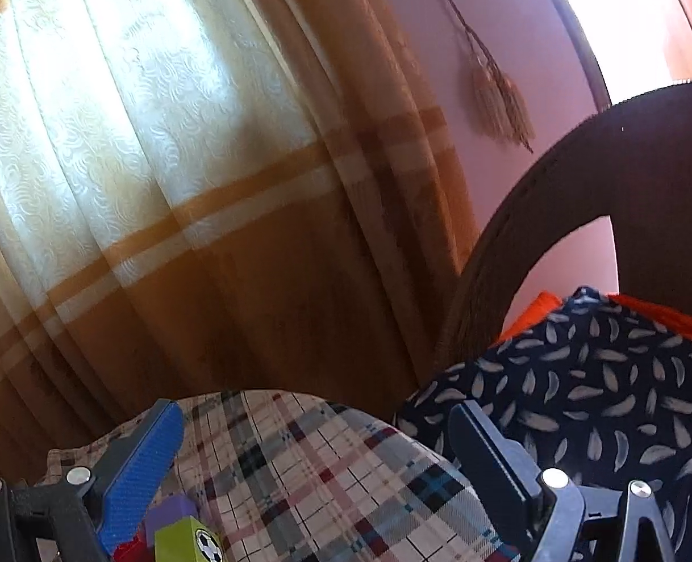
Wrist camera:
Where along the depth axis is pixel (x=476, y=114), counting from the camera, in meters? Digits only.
0.512
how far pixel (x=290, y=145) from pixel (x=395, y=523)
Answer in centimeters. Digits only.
40.5
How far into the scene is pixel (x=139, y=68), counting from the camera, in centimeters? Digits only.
35.6
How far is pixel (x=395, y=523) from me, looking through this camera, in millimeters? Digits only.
141
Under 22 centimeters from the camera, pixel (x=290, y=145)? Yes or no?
No.
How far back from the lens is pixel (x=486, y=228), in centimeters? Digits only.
38.6
